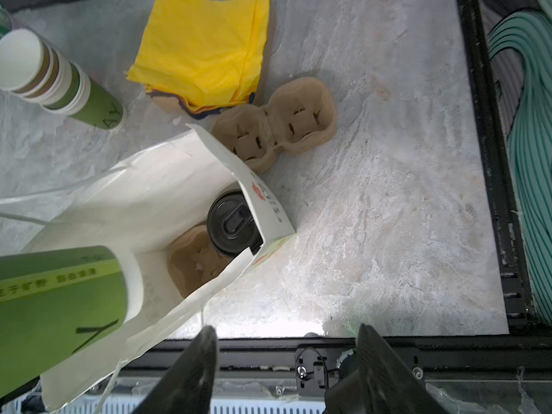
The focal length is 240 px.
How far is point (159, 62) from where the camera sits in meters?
0.449

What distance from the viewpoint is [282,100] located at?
1.347 ft

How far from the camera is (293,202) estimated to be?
1.450 ft

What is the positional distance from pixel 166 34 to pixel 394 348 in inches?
25.84

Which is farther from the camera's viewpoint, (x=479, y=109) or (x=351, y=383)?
(x=479, y=109)

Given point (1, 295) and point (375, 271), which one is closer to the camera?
point (1, 295)

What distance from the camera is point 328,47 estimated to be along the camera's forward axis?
46.3 centimetres

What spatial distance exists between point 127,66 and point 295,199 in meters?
0.454

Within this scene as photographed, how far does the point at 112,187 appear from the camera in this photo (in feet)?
0.760

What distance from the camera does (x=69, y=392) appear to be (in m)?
0.198

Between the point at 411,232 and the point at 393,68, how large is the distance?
286 millimetres

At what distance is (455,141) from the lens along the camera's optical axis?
1.355 ft

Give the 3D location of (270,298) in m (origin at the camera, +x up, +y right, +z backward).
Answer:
(-0.152, -0.008, -0.431)

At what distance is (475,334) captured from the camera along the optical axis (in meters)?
0.378

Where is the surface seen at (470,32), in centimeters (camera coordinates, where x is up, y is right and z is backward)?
(30.5, 36.4, -43.2)

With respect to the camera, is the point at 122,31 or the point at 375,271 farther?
the point at 122,31

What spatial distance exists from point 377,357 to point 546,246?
50.1 cm

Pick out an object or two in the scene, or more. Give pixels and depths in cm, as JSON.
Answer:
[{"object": "spare brown carrier", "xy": [278, 120], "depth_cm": 40.7}]
